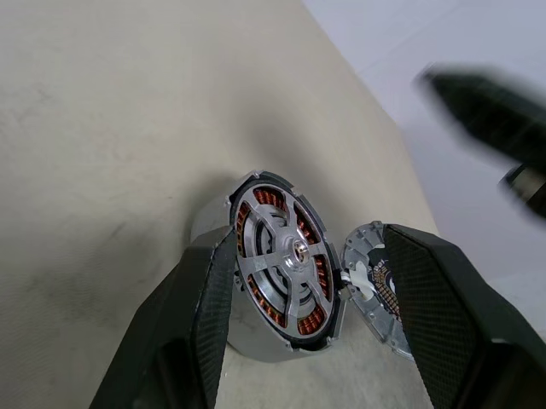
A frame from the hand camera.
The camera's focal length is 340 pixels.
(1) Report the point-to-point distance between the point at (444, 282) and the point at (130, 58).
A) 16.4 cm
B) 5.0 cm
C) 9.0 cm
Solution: A
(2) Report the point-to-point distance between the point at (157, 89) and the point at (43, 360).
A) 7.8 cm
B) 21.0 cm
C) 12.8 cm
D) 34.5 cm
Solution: C
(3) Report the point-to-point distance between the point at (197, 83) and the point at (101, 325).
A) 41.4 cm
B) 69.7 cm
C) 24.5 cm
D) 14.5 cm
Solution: D
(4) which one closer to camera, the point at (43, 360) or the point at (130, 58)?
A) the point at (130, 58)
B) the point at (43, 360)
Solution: B
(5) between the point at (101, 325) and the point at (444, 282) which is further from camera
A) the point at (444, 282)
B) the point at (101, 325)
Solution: B
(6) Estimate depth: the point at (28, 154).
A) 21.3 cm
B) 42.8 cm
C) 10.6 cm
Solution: C
